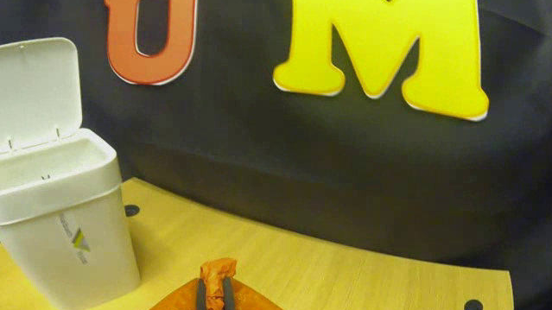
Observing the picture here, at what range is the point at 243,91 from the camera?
1.612ft

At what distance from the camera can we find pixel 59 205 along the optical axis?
249mm

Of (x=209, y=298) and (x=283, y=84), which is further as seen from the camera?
(x=283, y=84)

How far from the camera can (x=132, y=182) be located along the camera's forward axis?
73.4cm

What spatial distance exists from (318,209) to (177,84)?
0.413 meters

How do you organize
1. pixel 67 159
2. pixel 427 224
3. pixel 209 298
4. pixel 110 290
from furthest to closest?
pixel 427 224 > pixel 67 159 > pixel 110 290 > pixel 209 298

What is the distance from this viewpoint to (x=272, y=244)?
571 mm

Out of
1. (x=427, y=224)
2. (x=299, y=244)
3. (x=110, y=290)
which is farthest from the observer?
(x=299, y=244)

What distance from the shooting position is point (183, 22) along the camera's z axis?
1.582 ft

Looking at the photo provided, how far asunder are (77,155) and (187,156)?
24.7cm

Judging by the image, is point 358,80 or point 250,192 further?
point 250,192

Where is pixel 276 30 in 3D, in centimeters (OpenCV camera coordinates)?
(1.1, -23.9, 43.1)

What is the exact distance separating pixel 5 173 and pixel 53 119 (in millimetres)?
146

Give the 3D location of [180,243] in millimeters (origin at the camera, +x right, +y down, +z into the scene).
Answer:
(-195, 217, 536)

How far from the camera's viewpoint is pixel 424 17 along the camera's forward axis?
0.338 metres

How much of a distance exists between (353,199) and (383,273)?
0.199m

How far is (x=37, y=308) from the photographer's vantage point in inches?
11.03

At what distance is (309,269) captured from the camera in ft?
1.663

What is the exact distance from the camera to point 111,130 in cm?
67.0

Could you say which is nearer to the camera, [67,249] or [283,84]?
[67,249]

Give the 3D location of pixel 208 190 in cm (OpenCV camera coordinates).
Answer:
(-15.7, 9.6, 63.5)

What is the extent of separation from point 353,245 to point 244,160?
0.327 meters

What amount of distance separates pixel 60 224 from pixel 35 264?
9.0 centimetres
